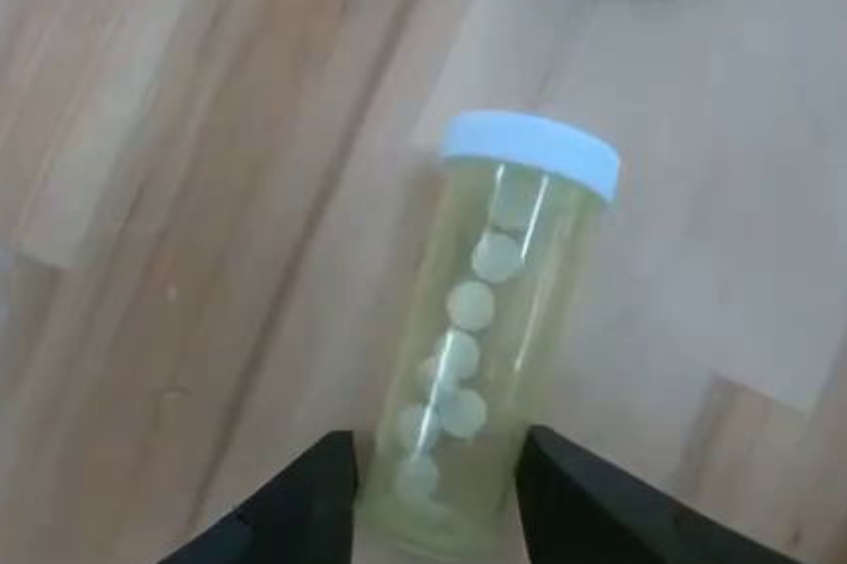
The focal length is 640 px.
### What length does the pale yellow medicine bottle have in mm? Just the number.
68

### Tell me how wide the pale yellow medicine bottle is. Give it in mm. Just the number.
24

